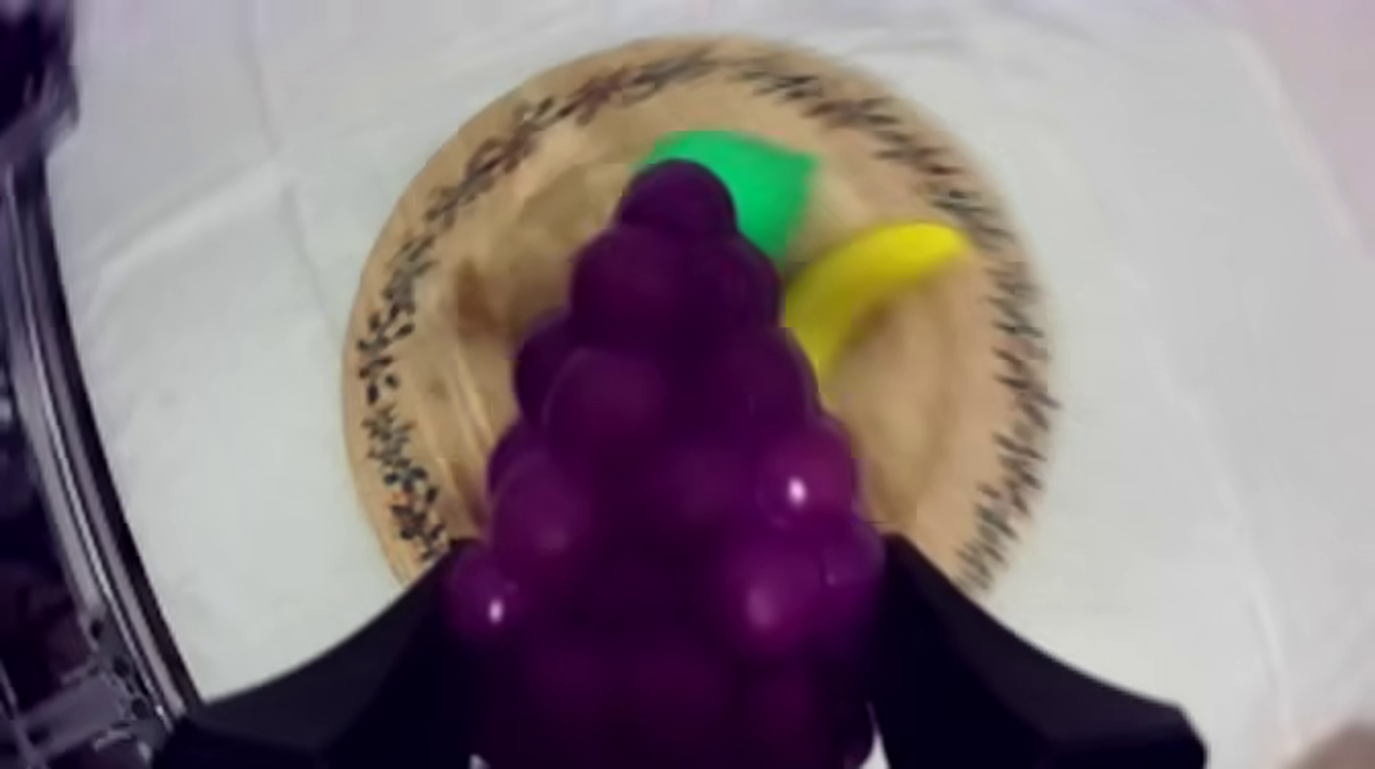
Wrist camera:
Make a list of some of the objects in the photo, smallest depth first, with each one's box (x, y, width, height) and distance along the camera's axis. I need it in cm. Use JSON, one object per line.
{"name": "green object", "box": [642, 131, 174, 135], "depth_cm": 29.2}
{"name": "yellow banana", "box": [784, 223, 184, 159], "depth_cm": 30.1}
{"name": "round wooden plate", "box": [344, 39, 710, 550], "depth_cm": 32.9}
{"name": "white cloth", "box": [53, 0, 1322, 769], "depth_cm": 33.4}

